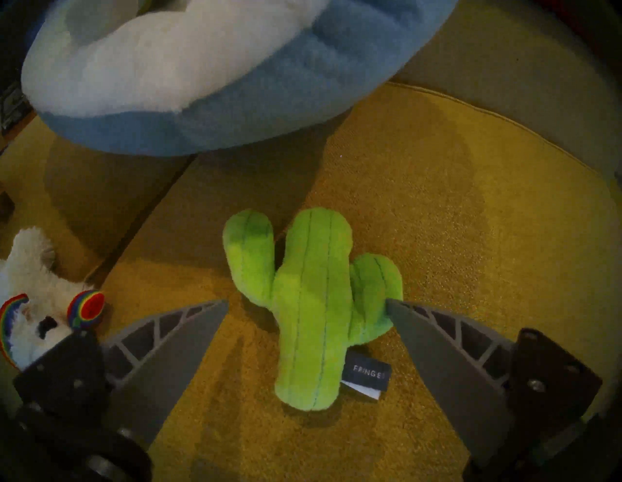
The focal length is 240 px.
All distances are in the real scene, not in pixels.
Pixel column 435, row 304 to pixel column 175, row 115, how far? My estimate is 17.8 cm.
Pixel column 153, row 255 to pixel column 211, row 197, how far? My estimate is 6.4 cm.
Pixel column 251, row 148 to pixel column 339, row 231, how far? My estimate is 13.3 cm.
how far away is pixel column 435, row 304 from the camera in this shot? 13.9 cm, roughly.
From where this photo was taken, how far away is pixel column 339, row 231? Depth: 13.2 cm.
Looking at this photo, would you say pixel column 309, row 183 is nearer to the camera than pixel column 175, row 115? no
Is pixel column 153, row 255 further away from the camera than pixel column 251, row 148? no
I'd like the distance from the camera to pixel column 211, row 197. Depth: 18.9 cm.
